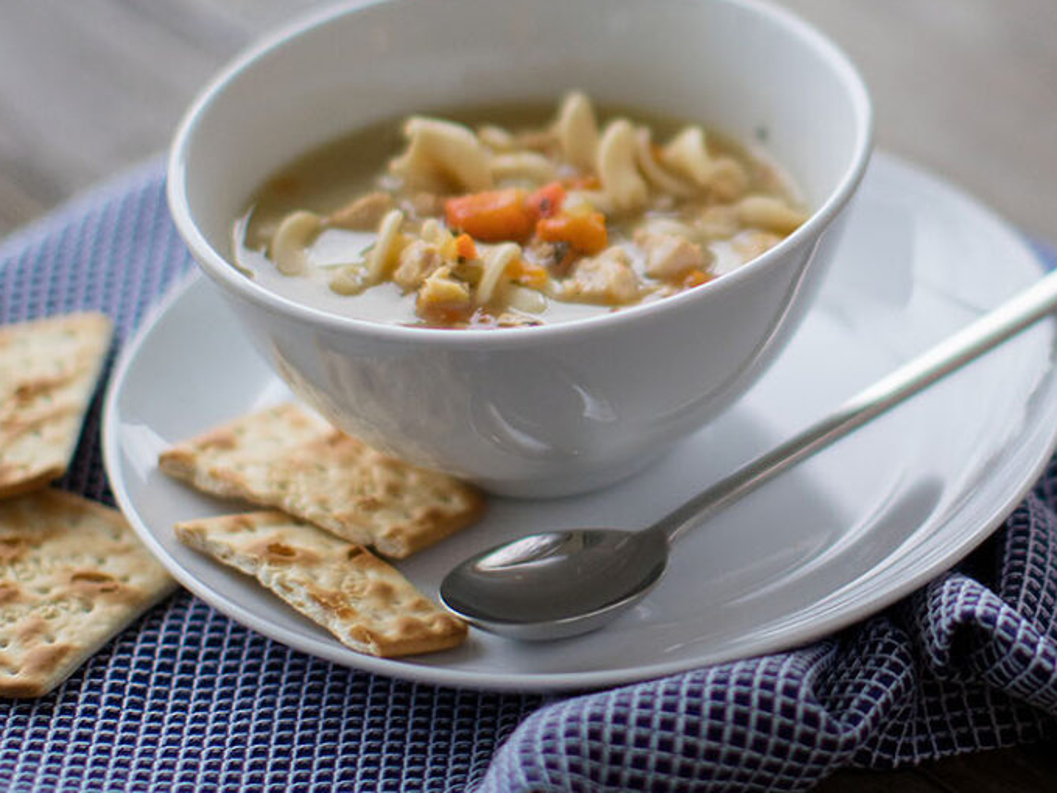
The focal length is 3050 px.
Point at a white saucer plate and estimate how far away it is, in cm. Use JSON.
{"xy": [746, 546], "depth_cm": 55.8}
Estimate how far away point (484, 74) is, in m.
0.63
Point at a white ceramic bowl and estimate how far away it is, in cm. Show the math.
Location: (505, 58)
Edges: (190, 245), (864, 167)
Size in the image = √((864 - 190)² + (245 - 167)²) = 678 px
Actual size ≈ 13.1 cm
Depth = focal length · actual size / size in the image = 3050 · 13.1 / 678 = 58.9 cm
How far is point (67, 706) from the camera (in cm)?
54.0
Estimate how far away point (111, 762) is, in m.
0.53
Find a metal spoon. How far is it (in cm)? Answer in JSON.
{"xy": [635, 558], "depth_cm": 54.5}
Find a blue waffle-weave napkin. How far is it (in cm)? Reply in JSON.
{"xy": [1046, 630], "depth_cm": 55.1}
